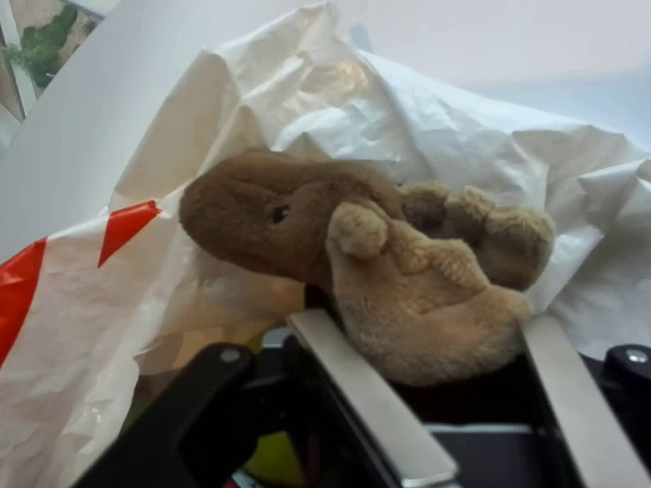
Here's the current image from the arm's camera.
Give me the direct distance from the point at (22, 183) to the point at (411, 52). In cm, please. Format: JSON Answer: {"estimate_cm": 32.6}
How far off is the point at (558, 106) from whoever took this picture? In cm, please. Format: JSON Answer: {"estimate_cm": 20.0}
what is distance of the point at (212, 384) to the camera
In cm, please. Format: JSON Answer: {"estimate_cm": 10.0}
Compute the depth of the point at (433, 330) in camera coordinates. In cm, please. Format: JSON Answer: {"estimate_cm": 11.6}
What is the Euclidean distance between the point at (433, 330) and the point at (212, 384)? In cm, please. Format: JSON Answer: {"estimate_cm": 5.1}
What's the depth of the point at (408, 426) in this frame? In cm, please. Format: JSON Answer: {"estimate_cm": 8.4}
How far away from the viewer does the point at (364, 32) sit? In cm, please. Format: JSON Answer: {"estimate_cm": 24.2}
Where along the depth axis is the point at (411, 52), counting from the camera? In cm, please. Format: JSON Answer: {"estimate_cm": 23.0}
